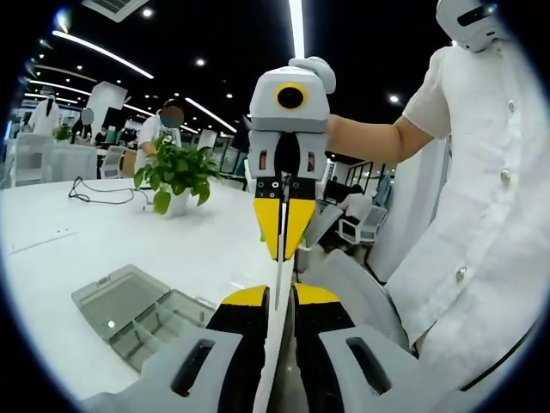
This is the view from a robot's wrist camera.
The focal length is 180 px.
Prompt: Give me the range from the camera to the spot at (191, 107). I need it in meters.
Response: approx. 4.340 meters

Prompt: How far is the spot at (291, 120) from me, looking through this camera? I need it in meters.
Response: approx. 0.161 meters

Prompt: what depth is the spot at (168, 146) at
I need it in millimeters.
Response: approx. 579 millimeters

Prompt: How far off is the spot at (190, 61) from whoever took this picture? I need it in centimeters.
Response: approx. 255.5 centimeters

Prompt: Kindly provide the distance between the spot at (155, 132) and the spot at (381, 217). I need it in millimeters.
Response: approx. 2754 millimeters

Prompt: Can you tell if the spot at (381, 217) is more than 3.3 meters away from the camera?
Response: no

